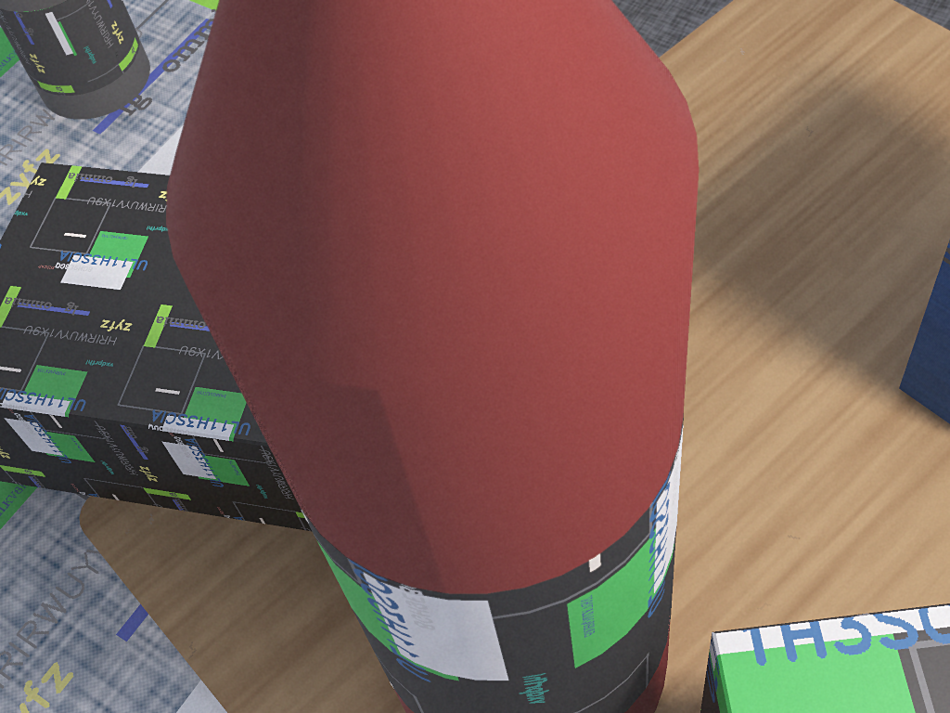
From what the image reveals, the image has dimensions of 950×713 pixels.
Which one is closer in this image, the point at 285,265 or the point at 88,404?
the point at 285,265

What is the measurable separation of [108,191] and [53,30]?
0.114m

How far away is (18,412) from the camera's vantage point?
1.297ft

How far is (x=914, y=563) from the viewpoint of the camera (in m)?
0.398

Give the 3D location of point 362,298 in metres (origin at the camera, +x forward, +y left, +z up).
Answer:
(0.172, 0.016, 0.008)

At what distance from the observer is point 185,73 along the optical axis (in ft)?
1.850

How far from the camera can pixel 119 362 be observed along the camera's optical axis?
1.307ft

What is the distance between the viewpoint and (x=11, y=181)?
0.539 meters

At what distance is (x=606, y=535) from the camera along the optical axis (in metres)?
0.240

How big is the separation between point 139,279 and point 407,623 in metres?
0.198

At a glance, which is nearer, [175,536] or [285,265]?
[285,265]

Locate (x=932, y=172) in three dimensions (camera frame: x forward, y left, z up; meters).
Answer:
(0.484, -0.180, 0.072)

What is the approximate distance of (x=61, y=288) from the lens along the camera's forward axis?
1.372 feet

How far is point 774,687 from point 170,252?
0.808 feet

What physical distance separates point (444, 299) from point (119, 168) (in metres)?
0.401

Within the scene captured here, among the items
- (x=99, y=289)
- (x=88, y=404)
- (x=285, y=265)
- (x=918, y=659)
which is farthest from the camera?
(x=99, y=289)

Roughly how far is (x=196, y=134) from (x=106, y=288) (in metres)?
0.247

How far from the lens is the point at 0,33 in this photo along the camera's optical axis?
594 mm

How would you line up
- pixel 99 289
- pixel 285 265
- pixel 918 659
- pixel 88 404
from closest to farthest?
pixel 285 265 → pixel 918 659 → pixel 88 404 → pixel 99 289

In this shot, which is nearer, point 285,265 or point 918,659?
point 285,265

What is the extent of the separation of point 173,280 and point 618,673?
202 mm

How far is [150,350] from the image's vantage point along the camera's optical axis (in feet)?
1.311

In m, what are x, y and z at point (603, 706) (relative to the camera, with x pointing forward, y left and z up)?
(0.324, -0.034, -0.092)
